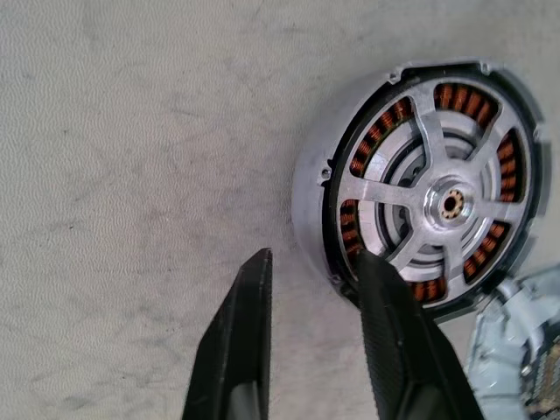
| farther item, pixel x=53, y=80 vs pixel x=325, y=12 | pixel x=325, y=12 |
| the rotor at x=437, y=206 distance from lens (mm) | 110 |
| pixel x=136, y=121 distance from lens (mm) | 112 |
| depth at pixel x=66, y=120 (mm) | 105 |
